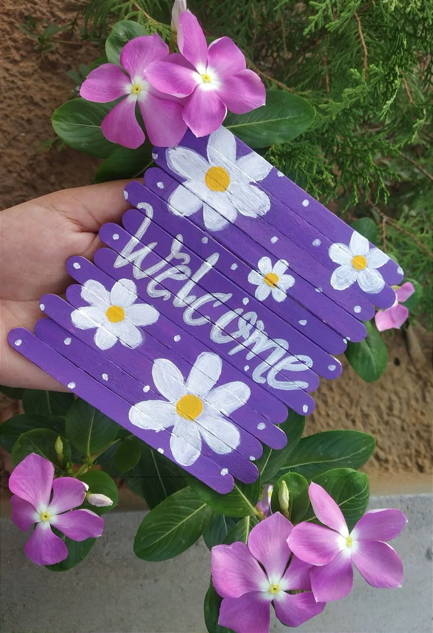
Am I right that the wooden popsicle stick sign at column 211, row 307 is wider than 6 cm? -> yes
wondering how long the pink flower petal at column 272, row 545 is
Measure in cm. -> The true length of the pink flower petal at column 272, row 545, not its pixel size, is 3 cm.
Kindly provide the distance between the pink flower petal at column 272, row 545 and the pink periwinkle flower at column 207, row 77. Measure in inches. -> Measured point to point, the pink flower petal at column 272, row 545 and the pink periwinkle flower at column 207, row 77 are 7 in apart.
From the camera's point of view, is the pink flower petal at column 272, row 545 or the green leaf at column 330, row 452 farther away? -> Between the green leaf at column 330, row 452 and the pink flower petal at column 272, row 545, the greater distance from the camera belongs to the green leaf.
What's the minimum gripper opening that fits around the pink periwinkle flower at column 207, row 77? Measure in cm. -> For the pink periwinkle flower at column 207, row 77, the width is 4 cm.
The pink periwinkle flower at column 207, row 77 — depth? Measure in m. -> The estimated depth of the pink periwinkle flower at column 207, row 77 from the camera is 0.31 m.
